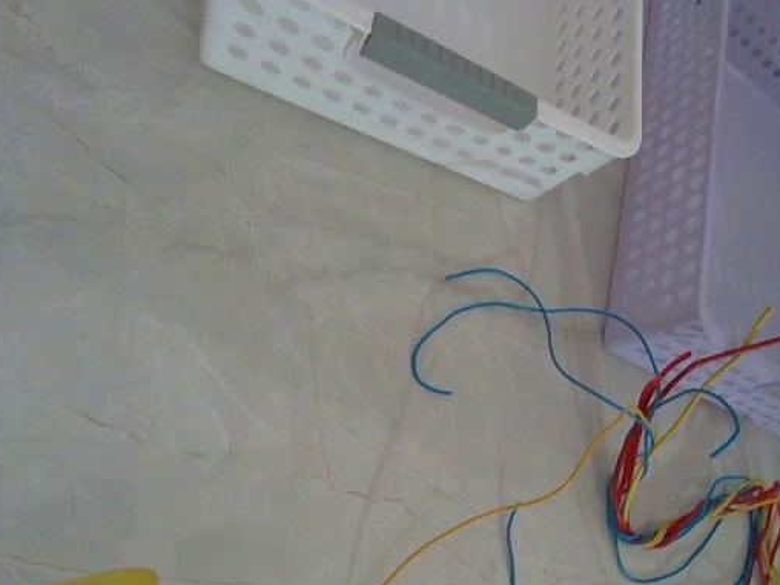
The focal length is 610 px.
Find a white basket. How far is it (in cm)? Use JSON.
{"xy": [570, 52], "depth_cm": 36.3}
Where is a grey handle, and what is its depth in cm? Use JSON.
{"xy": [393, 45], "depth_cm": 23.4}
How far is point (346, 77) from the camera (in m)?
0.268
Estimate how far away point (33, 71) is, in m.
0.242
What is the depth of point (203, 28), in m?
0.256
